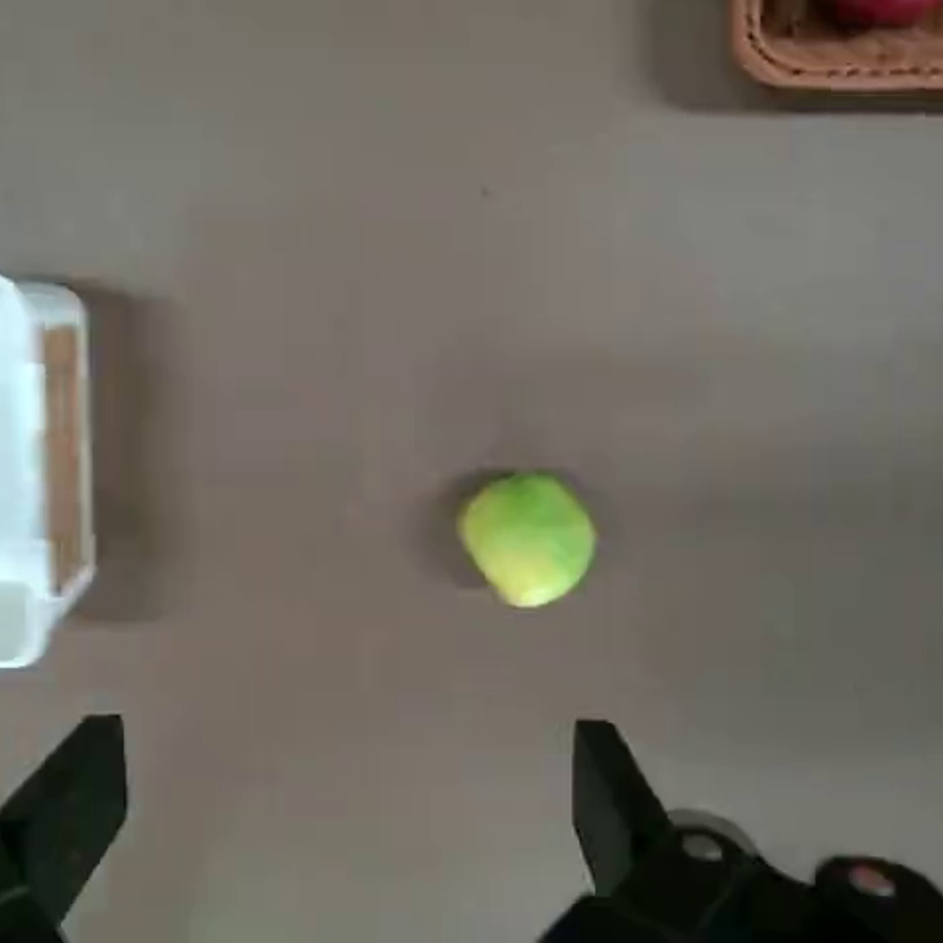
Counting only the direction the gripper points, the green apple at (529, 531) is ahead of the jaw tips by 30 centimetres.
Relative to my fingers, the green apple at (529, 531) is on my right.
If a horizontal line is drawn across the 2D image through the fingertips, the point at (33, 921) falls below it.
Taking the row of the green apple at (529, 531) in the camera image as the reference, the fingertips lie below it.
